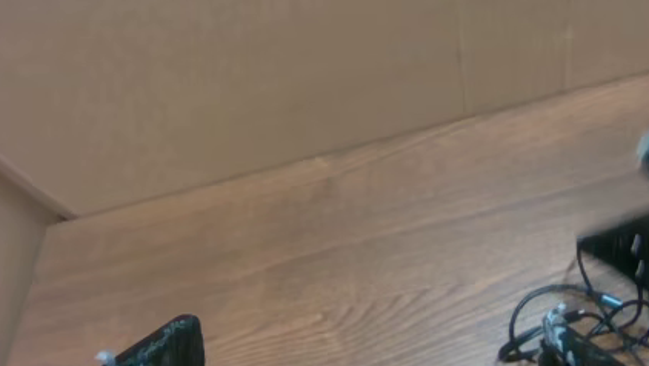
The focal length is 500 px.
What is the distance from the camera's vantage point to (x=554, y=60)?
67.0 centimetres

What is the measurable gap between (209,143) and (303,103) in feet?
0.528

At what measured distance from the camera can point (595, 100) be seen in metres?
0.693

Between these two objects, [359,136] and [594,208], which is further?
[359,136]

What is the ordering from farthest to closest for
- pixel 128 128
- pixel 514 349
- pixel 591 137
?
pixel 128 128 → pixel 591 137 → pixel 514 349

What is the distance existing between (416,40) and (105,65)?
1.282ft

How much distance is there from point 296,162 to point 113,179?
11.36 inches

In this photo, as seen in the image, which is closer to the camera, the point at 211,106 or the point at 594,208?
the point at 594,208

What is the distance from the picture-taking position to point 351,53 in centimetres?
64.7

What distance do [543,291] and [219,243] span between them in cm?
46.1

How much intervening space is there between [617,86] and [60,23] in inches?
29.16

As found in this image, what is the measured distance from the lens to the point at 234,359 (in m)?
0.658

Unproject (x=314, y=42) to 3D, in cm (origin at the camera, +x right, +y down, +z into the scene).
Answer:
(-1.2, -17.7, 63.1)

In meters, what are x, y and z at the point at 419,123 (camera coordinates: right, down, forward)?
(0.146, -0.091, 0.757)

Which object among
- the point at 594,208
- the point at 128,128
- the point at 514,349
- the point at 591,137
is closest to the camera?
the point at 514,349

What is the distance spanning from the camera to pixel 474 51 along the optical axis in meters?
0.652

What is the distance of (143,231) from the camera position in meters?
0.829

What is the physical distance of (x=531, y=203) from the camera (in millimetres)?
639

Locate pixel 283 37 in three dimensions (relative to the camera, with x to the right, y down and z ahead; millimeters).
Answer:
(-49, -180, 623)

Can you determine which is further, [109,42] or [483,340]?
[109,42]

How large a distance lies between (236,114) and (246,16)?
16.5cm

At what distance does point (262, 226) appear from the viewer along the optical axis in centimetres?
76.0

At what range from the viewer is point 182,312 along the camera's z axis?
28.36 inches
